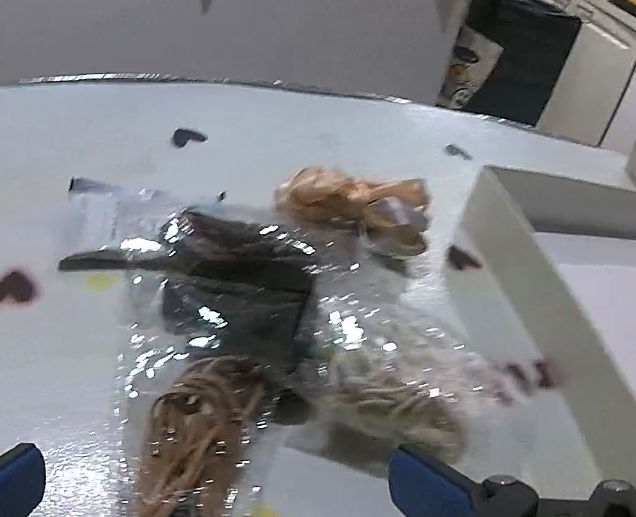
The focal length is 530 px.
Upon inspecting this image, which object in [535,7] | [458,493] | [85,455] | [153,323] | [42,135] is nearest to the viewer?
[458,493]

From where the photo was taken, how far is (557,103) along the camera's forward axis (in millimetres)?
2245

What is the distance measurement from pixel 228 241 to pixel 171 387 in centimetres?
9.0

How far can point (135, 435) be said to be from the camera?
194 millimetres

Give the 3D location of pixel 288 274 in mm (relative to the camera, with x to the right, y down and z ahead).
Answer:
(-14, 8, 254)

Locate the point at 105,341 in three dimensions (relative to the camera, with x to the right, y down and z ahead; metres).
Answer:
(-0.104, 0.040, 0.243)

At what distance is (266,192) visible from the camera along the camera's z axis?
1.219 ft

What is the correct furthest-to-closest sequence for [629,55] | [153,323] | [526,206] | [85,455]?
[629,55] → [526,206] → [153,323] → [85,455]

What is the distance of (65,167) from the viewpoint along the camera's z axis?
0.344 metres

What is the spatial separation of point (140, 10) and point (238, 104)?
26.46 inches

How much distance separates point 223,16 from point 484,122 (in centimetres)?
66.6

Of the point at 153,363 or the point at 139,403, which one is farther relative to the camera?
the point at 153,363

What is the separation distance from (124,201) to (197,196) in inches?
2.14

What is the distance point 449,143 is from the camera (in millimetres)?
519

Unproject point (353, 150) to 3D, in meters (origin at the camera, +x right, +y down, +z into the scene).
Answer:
(0.032, -0.093, 0.451)

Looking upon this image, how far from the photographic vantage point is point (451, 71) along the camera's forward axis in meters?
1.300

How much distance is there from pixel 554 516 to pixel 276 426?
170mm

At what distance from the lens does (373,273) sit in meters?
0.333

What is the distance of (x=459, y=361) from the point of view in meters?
0.253

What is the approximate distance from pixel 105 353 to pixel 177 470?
7.9 centimetres

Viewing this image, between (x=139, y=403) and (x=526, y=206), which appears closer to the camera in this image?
(x=139, y=403)

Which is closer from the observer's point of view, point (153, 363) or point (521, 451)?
point (153, 363)

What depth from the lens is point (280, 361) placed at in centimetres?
22.5
